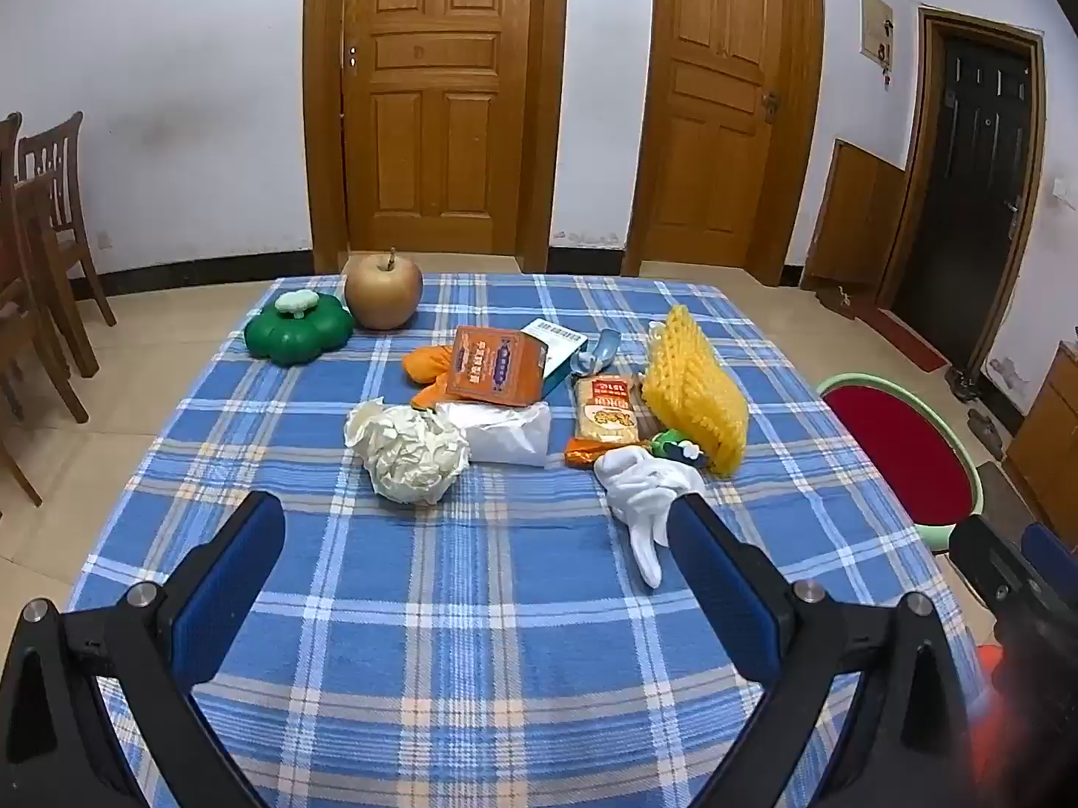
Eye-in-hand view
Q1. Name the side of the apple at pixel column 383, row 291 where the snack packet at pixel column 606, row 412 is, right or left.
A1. right

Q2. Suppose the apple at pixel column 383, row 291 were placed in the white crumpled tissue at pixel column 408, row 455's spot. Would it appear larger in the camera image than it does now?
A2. yes

